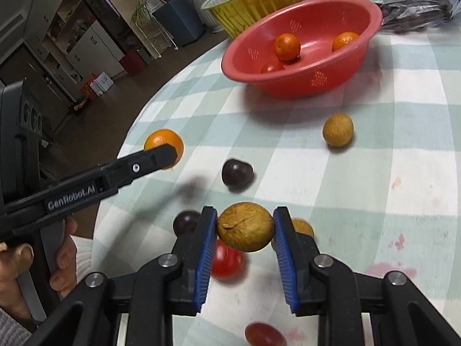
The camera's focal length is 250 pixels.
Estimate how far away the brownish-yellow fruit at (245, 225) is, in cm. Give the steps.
Real size ≈ 2.4 cm
Edge pixels: (245, 201), (245, 252)
Size in the image = 252 - 201 = 51 px
Distance = focal length × real size / size in the image = 250 × 2.4 / 51 = 11.8 cm
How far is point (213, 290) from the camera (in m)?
0.168
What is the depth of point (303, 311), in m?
0.066
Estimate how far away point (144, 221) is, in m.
0.258
